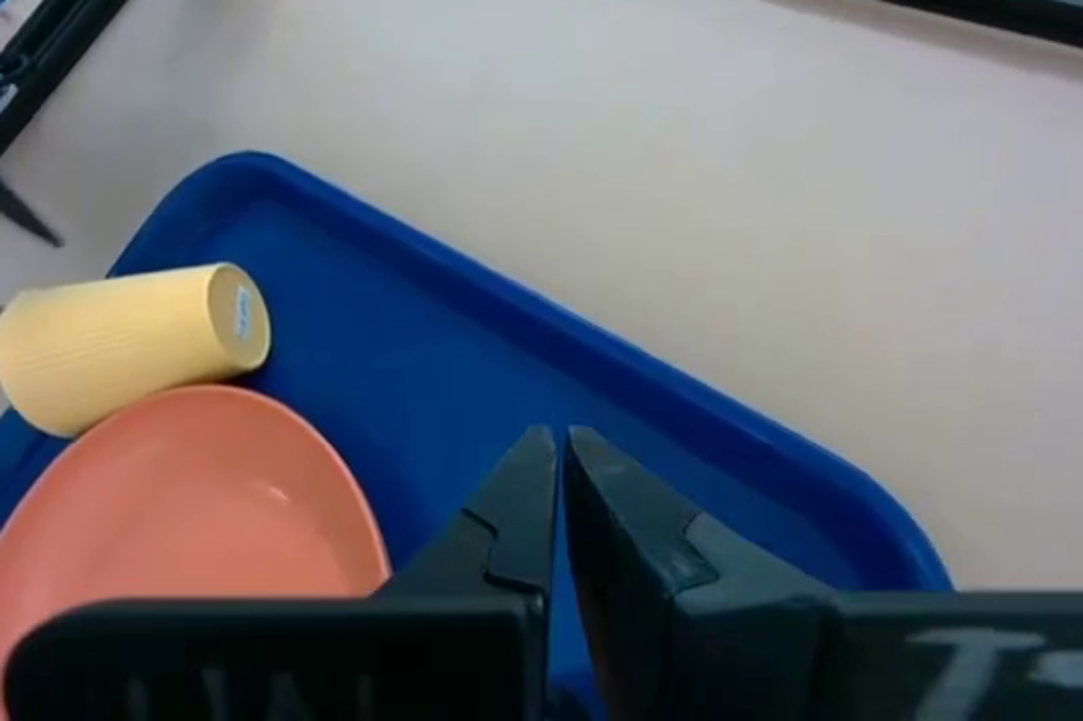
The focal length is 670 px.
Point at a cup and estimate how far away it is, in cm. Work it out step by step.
Location: (105, 342)
Endpoints: (122, 279), (139, 396)
Apparent span = √((139 − 122)² + (396 − 279)²) = 118 px
Physical span ≈ 5.7 cm
Distance = focal length × physical span / apparent span = 670 × 5.7 / 118 = 32.4 cm
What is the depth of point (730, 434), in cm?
25.2
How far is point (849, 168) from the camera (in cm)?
28.6
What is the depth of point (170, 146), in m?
0.44
